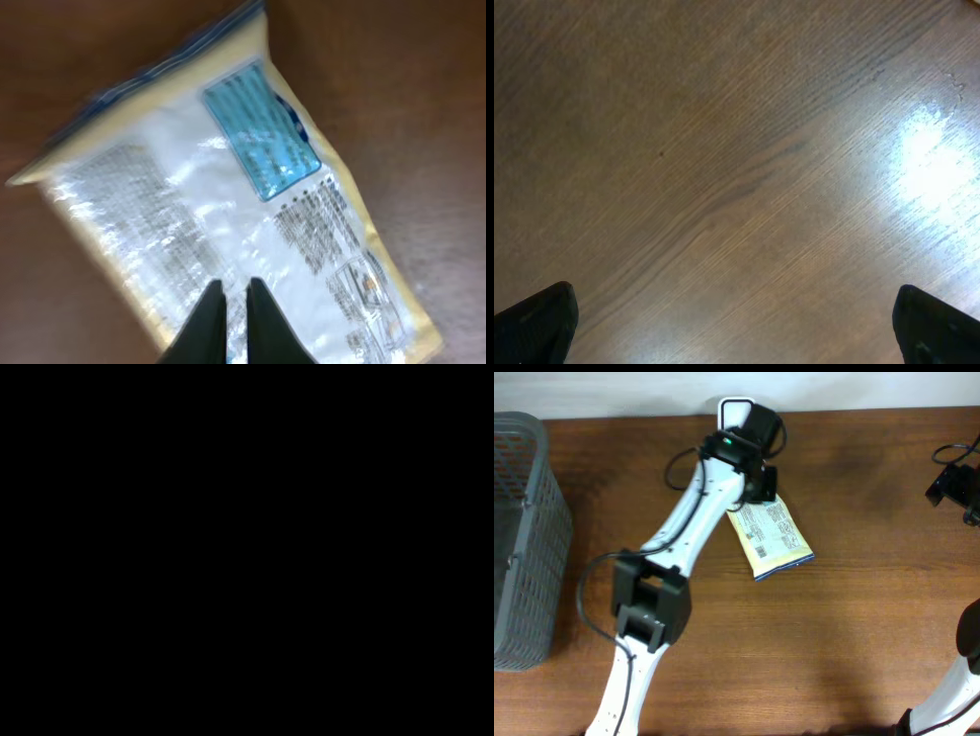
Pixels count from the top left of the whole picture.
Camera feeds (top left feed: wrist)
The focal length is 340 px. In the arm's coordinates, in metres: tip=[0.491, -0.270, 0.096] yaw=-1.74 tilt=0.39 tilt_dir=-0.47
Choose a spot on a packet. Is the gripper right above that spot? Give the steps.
Packet: at (216, 197)
Spot straight below the gripper: (219, 229)
Error right in the image: about -0.002 m
Error up in the image: about 0.017 m
Image right, in the arm's axes = (cos(yaw), sin(yaw)) = (cos(-1.74), sin(-1.74)) = (-0.168, -0.986)
Image up, in the arm's axes = (-sin(yaw), cos(yaw)) = (0.986, -0.168)
Move = error right * image right + error up * image up = -0.002 * (-0.168, -0.986) + 0.017 * (0.986, -0.168) = (0.017, -0.001) m
Target = tip + move = (0.491, -0.270) + (0.017, -0.001) = (0.508, -0.271) m
Length of the move = sqrt(0.017^2 + (-0.001)^2) = 0.017 m
Lined up (within 0.02 m)? 0.017 < 0.02, so yes
